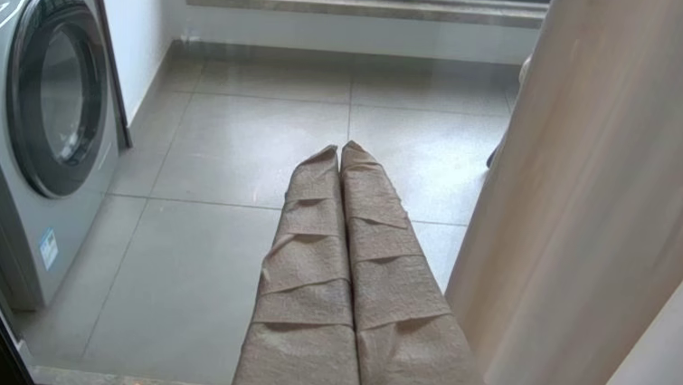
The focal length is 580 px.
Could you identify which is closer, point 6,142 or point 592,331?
point 592,331

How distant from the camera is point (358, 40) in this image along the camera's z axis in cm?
211.1

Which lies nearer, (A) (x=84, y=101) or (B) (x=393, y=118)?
(A) (x=84, y=101)

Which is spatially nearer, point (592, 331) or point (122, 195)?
point (592, 331)

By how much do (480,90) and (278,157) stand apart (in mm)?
788

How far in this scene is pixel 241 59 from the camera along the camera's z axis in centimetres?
211.7

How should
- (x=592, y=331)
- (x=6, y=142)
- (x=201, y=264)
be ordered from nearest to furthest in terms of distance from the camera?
(x=592, y=331) → (x=6, y=142) → (x=201, y=264)

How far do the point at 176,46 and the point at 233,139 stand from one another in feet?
1.82

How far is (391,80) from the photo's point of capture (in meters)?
2.10

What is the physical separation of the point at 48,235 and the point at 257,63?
1.08m

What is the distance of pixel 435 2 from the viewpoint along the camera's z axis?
6.691 ft

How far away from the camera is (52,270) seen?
128.8 centimetres

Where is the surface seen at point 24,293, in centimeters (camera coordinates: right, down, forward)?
(-70.7, 22.9, 124.2)

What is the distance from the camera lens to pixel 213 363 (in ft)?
4.21

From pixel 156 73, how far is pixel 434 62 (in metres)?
0.99

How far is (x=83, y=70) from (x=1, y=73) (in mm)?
344

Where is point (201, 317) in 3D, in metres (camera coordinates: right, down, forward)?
(-0.333, 0.302, 1.364)

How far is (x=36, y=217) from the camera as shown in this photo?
1.19m

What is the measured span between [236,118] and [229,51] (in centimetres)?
37.8

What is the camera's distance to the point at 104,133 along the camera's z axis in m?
1.50

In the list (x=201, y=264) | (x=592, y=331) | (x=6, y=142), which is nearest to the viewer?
(x=592, y=331)

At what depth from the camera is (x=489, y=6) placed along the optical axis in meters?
2.03

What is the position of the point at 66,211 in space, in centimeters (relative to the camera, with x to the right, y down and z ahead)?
(-64.5, 4.7, 131.8)
